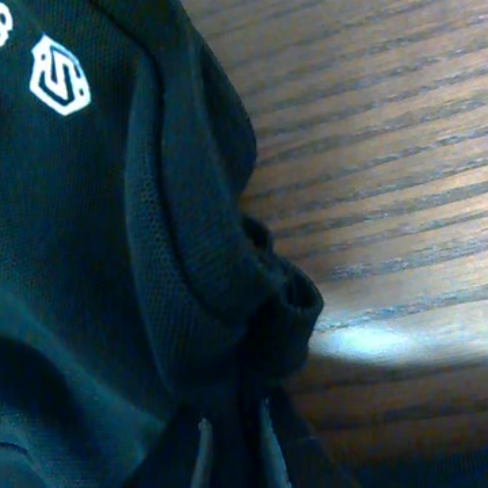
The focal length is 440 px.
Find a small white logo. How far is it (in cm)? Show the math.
Pixel: (58, 80)
Endpoints: (33, 54), (86, 107)
Size in pixels = √((86 − 33)² + (107 − 54)²) = 75 px
Real size ≈ 1.8 cm
Depth = focal length × real size ÷ size in pixels = 440 × 1.8 ÷ 75 = 10.6 cm
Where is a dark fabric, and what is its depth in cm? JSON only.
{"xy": [52, 297], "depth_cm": 10.5}
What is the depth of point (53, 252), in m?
0.105
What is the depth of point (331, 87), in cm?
10.7
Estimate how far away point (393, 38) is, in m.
0.105
